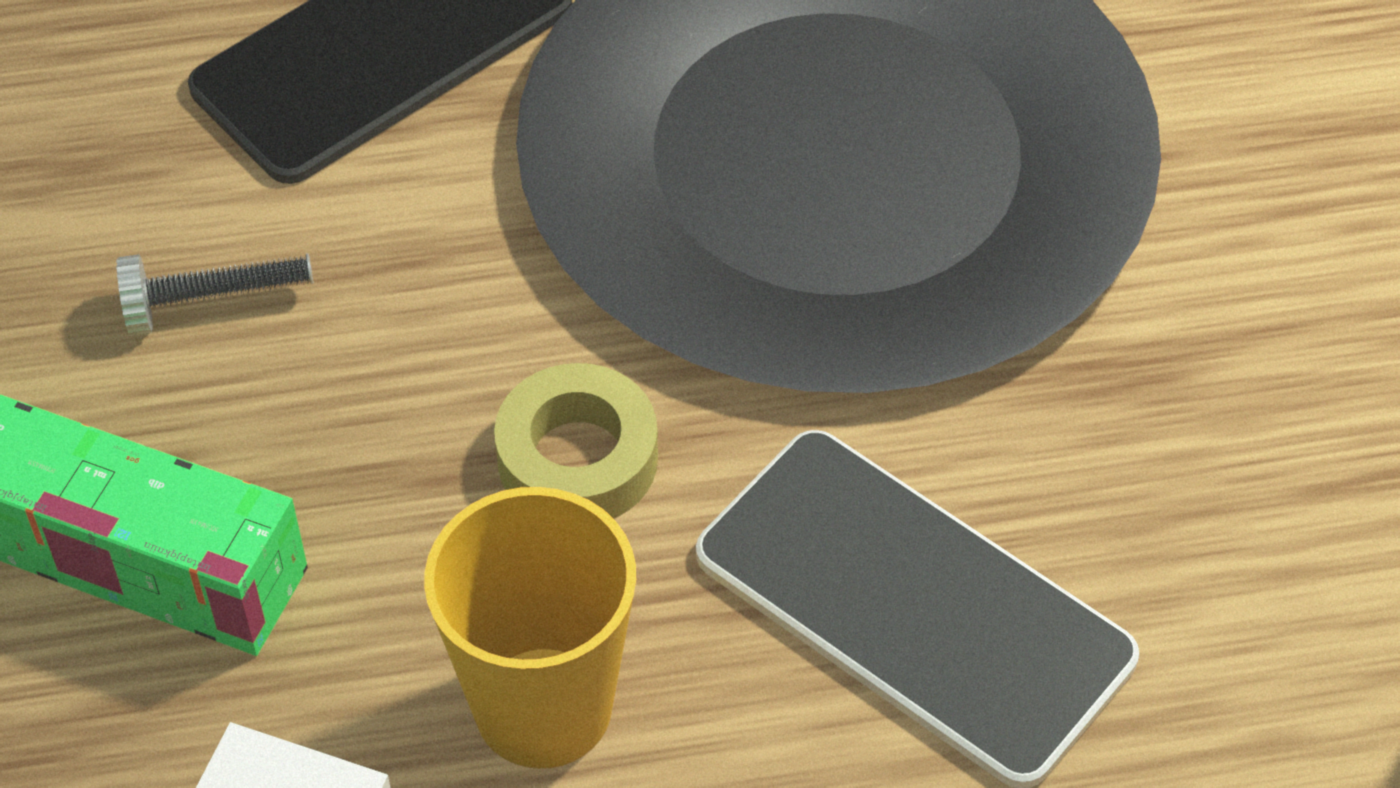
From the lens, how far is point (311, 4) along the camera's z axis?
1.097m

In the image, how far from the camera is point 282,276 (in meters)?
1.008

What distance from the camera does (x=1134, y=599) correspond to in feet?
3.110

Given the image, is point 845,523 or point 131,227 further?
point 131,227

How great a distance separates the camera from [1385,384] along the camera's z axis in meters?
1.000

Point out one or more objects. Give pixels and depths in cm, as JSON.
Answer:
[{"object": "cup", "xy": [534, 606], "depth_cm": 91.5}, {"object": "phone", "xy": [919, 607], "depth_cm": 93.7}]

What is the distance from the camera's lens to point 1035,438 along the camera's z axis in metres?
0.987

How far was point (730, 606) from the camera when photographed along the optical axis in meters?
0.947

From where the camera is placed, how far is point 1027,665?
0.924 metres

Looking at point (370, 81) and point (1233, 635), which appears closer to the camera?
point (1233, 635)

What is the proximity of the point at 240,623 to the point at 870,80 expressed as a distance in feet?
1.106

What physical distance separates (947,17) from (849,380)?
0.188 meters

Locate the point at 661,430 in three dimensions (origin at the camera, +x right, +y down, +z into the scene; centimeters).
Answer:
(-1.4, 1.3, 98.9)

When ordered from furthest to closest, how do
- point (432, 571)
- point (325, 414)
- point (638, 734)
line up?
1. point (325, 414)
2. point (638, 734)
3. point (432, 571)

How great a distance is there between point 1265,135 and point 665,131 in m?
0.232

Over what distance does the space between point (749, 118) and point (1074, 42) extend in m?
0.131

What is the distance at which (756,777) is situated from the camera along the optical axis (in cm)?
90.9

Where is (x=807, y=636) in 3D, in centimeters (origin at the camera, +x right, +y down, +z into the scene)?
(3.6, 8.2, 93.2)
